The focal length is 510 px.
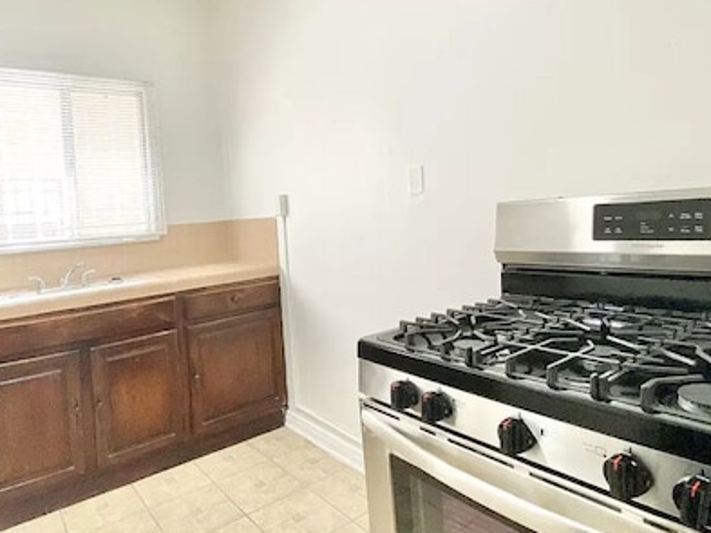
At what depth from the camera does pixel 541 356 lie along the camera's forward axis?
3.58 ft

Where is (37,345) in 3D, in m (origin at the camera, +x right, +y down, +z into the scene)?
(-1.34, 0.33, 2.06)

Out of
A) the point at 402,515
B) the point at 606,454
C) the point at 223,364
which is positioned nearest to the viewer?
the point at 606,454

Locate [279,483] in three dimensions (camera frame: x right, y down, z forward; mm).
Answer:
(-355, 950, 2387)

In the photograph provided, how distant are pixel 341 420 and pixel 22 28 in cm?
264

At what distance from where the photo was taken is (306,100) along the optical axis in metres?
2.51

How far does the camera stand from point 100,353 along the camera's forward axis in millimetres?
2235

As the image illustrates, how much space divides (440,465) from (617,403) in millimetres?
367

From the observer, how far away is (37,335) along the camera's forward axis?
2.05 m

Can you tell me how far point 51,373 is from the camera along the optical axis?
211 centimetres

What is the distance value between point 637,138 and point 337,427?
6.04 ft

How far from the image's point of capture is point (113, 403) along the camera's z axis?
2297 mm

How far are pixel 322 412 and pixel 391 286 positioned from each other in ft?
2.93

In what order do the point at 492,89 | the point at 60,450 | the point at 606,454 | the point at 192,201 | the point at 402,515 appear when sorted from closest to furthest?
the point at 606,454 → the point at 402,515 → the point at 492,89 → the point at 60,450 → the point at 192,201

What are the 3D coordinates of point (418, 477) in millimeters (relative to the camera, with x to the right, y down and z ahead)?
(126, 445, 1189)

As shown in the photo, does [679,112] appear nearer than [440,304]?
Yes

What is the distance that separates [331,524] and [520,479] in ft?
4.41

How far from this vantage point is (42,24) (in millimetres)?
2489

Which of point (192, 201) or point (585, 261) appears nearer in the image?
point (585, 261)

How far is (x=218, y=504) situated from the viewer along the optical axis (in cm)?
223

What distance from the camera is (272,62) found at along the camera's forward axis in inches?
107

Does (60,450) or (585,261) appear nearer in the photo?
(585,261)

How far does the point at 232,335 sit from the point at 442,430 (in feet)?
5.90
